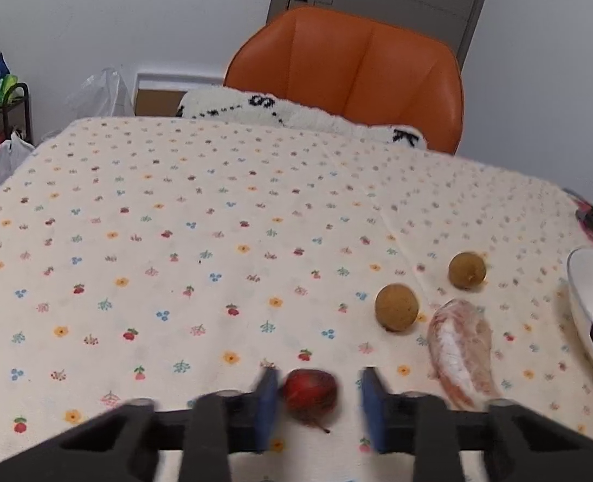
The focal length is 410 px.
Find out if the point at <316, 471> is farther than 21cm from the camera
no
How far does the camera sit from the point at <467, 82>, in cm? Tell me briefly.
Estimated at 159.4cm.
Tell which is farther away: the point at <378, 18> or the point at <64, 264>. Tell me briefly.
I think the point at <378, 18>.
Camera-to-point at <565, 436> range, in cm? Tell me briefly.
It's about 6.7cm away.
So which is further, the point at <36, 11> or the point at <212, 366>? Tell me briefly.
The more distant is the point at <36, 11>.
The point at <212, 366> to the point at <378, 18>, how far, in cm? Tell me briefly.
Around 168.4cm, point to point.
